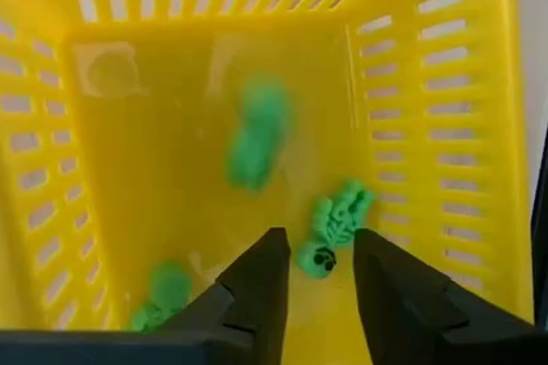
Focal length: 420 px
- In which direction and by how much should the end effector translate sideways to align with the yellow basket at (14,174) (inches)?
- Roughly 2.3 in to the left for the yellow basket at (14,174).
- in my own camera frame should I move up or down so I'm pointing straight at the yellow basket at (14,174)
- Up from the camera's view.
